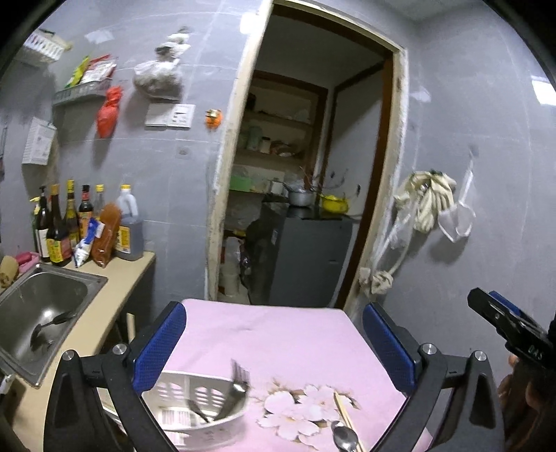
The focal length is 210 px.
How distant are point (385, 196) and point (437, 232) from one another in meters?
0.30

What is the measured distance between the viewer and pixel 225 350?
38.1 cm

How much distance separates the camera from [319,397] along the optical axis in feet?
1.02

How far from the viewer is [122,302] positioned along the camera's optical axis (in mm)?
425

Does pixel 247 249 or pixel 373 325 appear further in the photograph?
pixel 247 249

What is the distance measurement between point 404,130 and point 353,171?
0.65 m

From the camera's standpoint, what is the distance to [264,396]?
29.9cm

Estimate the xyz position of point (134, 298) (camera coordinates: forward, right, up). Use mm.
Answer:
(755, -603, -242)

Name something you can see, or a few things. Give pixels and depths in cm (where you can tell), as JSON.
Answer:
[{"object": "beige counter", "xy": [115, 288], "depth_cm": 45.7}, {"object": "steel sink", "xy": [38, 313]}, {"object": "pink floral tablecloth", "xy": [278, 333], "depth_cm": 46.9}, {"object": "fork", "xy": [236, 386], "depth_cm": 18.4}, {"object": "white slotted utensil basket", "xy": [195, 396], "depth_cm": 21.5}, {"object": "metal spoon", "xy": [343, 440]}]

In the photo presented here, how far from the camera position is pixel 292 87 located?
5.471ft

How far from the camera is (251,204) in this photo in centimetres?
202.8

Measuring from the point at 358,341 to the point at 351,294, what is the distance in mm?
587

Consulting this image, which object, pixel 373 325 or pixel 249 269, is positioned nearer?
pixel 373 325

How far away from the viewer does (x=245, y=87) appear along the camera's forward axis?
2.008ft

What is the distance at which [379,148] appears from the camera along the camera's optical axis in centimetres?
88.3

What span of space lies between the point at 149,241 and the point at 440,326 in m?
1.17

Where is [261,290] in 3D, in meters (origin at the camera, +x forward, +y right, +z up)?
(1.509, -0.091, -0.342)

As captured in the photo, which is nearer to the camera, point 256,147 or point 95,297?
point 95,297
